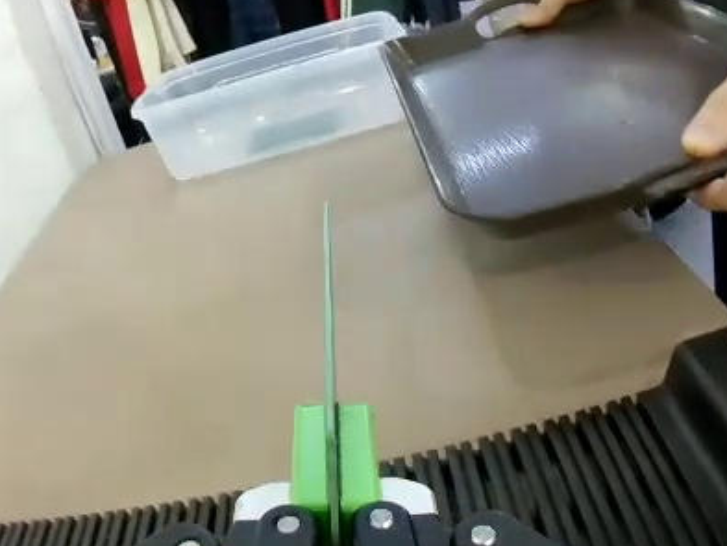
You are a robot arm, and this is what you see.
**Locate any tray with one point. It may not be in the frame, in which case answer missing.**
(546,104)

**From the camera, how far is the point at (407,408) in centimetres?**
35.8

